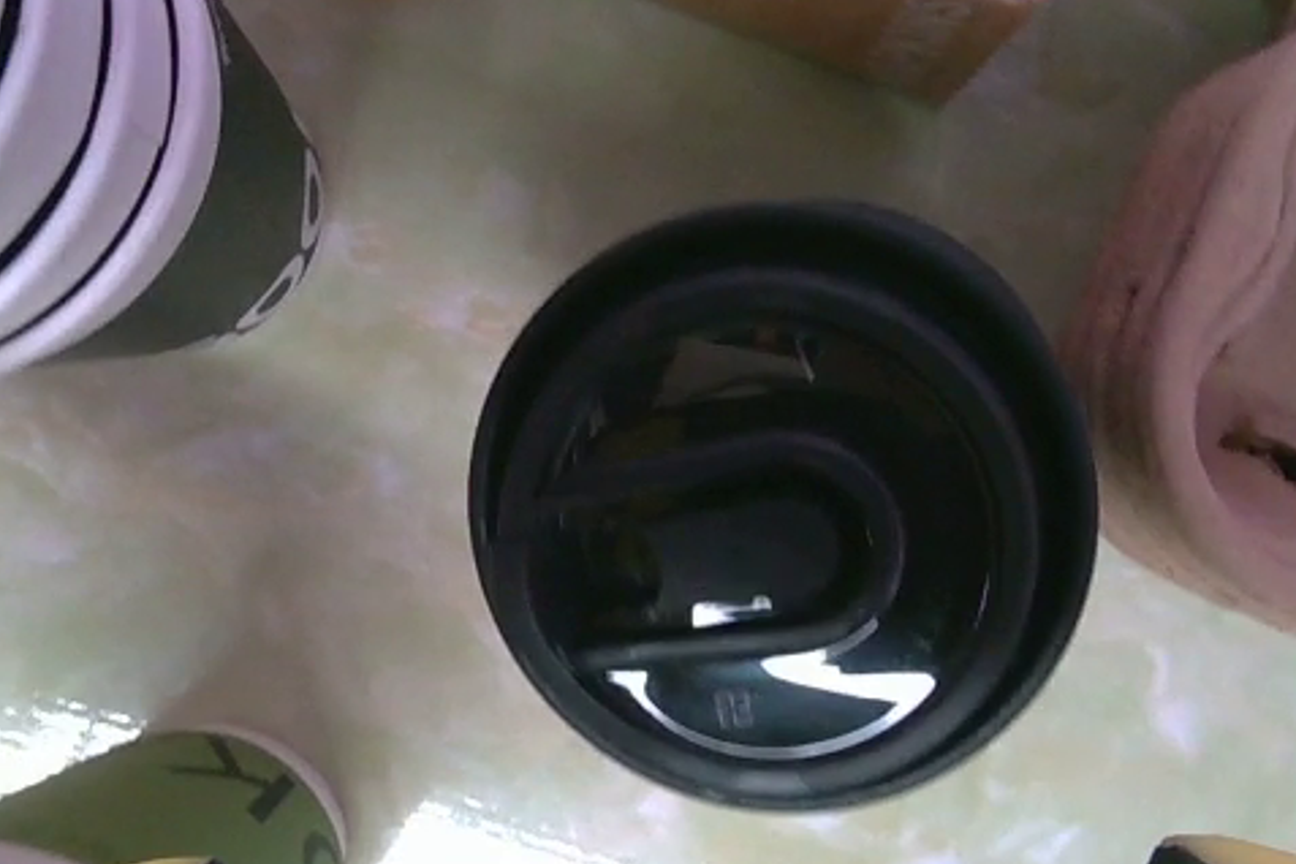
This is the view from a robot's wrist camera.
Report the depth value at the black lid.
Looking through the camera, the black lid is about 0.136 m away.

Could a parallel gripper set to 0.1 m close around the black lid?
yes

